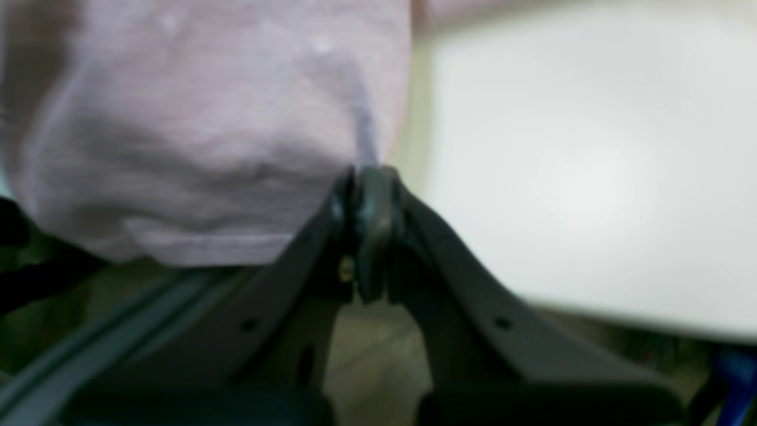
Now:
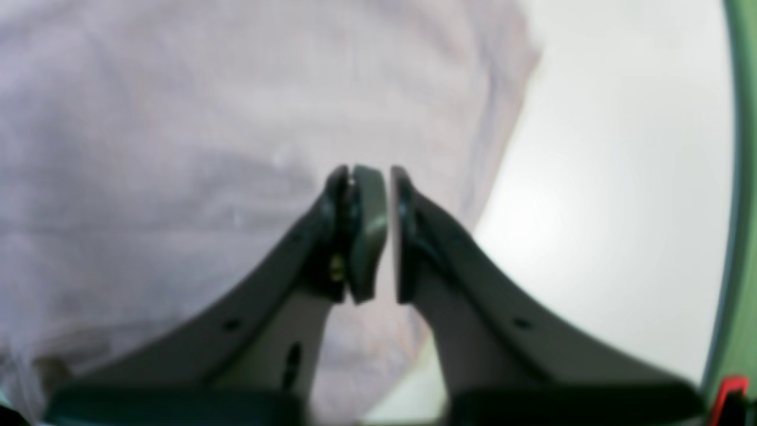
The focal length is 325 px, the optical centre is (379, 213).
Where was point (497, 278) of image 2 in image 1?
on the gripper
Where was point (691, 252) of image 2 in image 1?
out of view
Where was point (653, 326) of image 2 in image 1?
out of view
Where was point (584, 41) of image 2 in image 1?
out of view
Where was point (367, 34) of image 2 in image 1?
out of view
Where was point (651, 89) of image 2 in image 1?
out of view
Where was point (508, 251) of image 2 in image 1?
out of view
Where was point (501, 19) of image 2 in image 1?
out of view
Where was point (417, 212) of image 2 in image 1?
on the gripper
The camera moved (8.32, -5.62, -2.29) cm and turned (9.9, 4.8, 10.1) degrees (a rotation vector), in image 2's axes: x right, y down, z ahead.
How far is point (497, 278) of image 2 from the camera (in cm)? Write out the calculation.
In image 1: it moves with the camera, so can't triangulate
Depth by eye ~ 7.0 cm
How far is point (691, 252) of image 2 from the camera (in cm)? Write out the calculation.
In image 1: out of view, so can't triangulate
Depth by eye ~ 17.8 cm
